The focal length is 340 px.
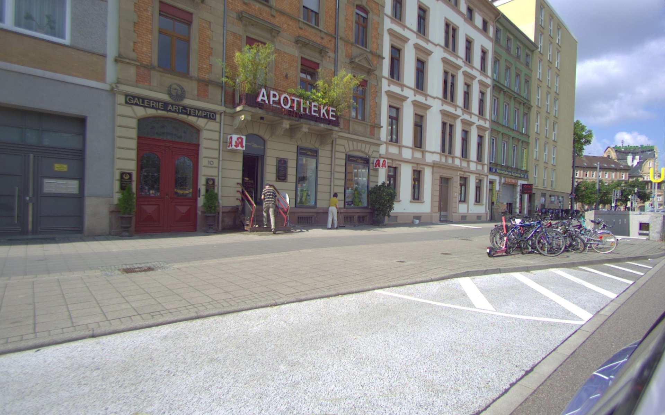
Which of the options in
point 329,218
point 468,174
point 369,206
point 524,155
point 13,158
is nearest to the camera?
point 13,158

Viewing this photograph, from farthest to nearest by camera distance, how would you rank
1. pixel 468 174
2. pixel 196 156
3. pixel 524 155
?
1. pixel 524 155
2. pixel 468 174
3. pixel 196 156

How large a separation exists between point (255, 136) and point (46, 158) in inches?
272

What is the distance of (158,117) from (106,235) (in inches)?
164

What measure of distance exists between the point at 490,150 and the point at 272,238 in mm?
23847

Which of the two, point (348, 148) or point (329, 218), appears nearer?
point (329, 218)

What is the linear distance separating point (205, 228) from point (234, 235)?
1.83m

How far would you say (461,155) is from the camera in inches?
1002

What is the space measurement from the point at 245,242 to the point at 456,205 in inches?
746

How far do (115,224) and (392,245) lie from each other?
8823mm

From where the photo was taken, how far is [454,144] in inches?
974

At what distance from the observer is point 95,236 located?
10.4m

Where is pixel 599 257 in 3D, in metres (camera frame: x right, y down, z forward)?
(7.45, 1.42, 9.43)

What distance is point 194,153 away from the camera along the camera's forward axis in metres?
12.8

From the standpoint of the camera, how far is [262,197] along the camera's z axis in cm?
1265

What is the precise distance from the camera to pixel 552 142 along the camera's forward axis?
3879 centimetres

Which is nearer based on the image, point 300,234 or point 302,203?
point 300,234

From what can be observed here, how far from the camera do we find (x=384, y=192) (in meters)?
17.9

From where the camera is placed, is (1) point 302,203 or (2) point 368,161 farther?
(2) point 368,161

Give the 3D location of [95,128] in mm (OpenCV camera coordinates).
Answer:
(-7206, -2244, 10658)

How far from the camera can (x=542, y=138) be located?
3656cm

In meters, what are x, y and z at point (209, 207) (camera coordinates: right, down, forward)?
(-4.36, 0.14, 12.60)

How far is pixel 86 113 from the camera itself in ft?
34.5
